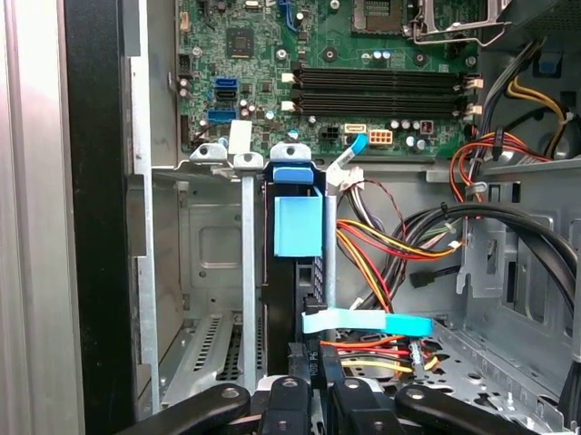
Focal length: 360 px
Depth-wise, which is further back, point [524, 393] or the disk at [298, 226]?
Point [524, 393].
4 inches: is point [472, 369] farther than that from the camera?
Yes.
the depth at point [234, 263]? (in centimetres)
Roughly 31.0 centimetres.
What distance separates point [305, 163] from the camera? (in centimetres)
Roughly 15.4 centimetres.
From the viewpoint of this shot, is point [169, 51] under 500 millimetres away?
Yes.
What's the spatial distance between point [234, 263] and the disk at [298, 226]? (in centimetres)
Roughly 16.7 centimetres.
